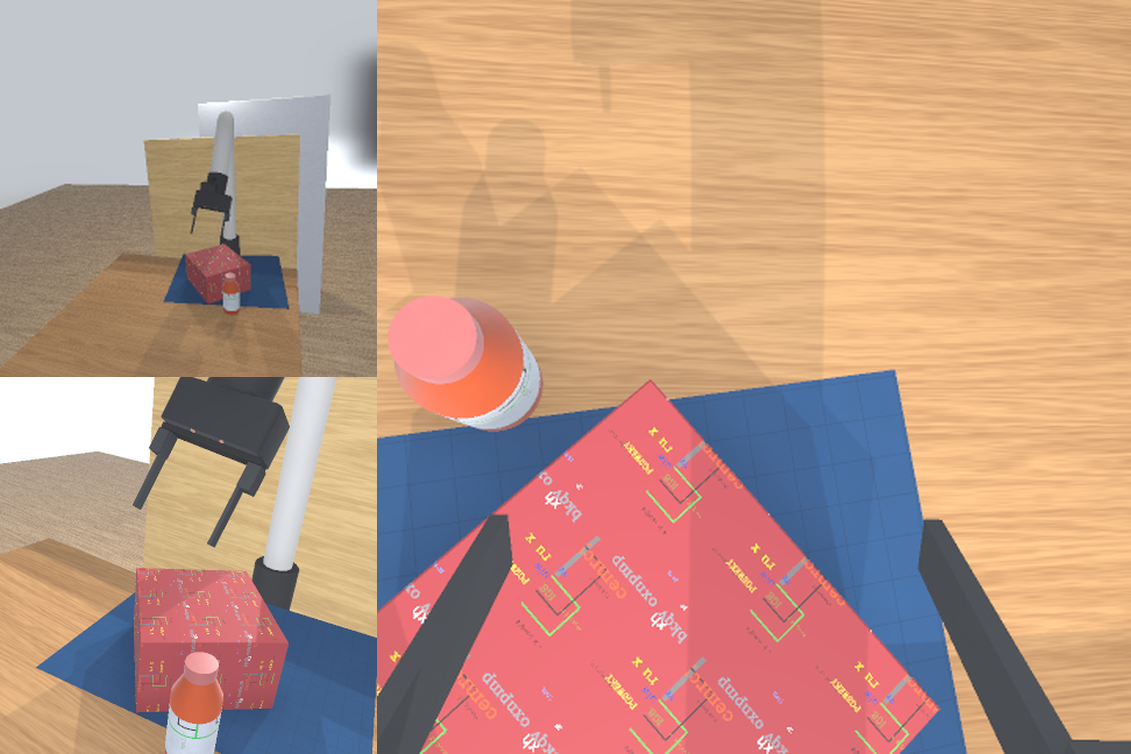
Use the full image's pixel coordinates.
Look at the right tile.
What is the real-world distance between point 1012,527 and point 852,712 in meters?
0.175

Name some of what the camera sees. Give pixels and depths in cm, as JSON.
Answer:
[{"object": "bottle", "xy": [463, 362], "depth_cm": 23.0}, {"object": "box", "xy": [644, 619], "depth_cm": 25.1}]

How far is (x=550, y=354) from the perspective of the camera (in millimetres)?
354

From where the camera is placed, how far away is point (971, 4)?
44.0 centimetres

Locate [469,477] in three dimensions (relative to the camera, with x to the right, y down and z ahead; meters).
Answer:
(-0.148, 0.052, 0.336)

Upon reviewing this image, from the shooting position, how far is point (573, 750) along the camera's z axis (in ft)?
0.783

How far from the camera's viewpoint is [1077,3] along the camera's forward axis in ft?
1.497

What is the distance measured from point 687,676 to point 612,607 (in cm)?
3.8

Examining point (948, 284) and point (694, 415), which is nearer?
point (694, 415)

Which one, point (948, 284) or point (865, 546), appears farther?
point (948, 284)

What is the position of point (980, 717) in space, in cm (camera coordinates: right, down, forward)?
(12.2, 18.5, 36.9)

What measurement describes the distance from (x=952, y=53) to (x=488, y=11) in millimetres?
285

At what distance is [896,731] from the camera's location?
26.3cm

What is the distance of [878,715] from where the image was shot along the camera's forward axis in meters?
0.262

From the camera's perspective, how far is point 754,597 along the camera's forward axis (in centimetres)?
26.0

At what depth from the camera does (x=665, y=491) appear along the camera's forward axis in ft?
0.851

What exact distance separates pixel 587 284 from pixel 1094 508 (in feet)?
1.048
